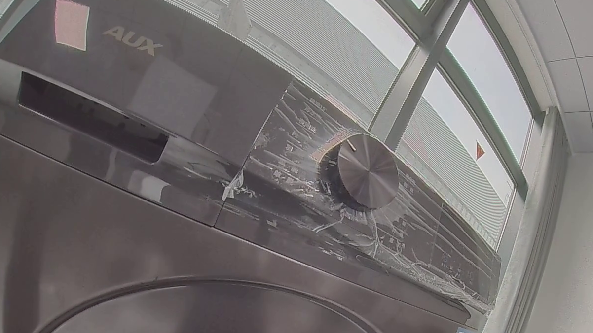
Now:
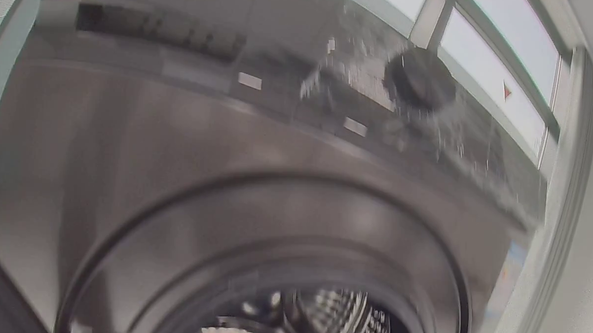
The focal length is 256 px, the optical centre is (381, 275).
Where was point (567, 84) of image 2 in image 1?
[537, 145]
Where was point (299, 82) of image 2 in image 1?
[222, 184]
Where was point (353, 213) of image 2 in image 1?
[280, 314]
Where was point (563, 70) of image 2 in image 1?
[534, 131]
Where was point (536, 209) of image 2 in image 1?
[486, 294]
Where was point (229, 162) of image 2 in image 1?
[151, 266]
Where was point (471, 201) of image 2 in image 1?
[411, 293]
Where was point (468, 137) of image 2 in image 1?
[411, 229]
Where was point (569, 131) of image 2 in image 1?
[536, 190]
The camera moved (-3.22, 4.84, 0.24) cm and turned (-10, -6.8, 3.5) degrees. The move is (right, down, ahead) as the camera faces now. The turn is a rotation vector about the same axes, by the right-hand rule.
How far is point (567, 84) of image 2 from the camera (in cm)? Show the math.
Same point in image 1: (537, 145)
Lens distortion: too large to triangulate
Estimated depth ≈ 153.6 cm
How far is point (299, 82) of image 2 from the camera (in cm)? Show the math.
Same point in image 1: (222, 184)
Lens distortion: too large to triangulate
Estimated depth ≈ 13.4 cm
